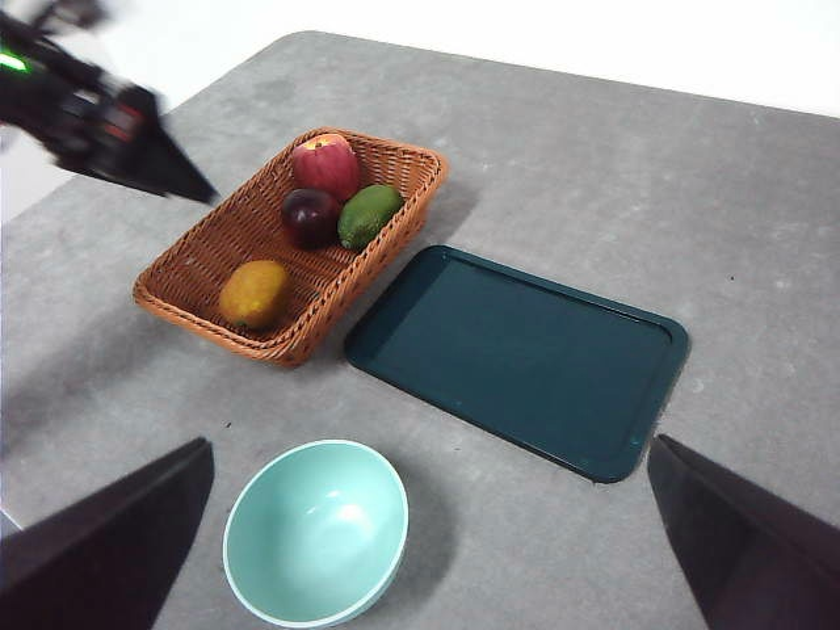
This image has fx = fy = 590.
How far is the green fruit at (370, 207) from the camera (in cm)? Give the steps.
Real span ≈ 7.3 cm
Edges: (341, 242), (389, 186)
Apparent span = √((389 − 341)² + (242 − 186)²) = 74 px
Distance from the camera = focal length × real span / apparent span = 590 × 7.3 / 74 = 58.2 cm
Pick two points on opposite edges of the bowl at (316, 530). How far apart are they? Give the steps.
Real span ≈ 11.7 cm
Edges: (225, 534), (406, 534)
Apparent span = 406 − 225 = 181 px
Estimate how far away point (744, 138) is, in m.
0.66
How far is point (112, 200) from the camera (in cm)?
75.3
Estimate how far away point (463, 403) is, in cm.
48.2
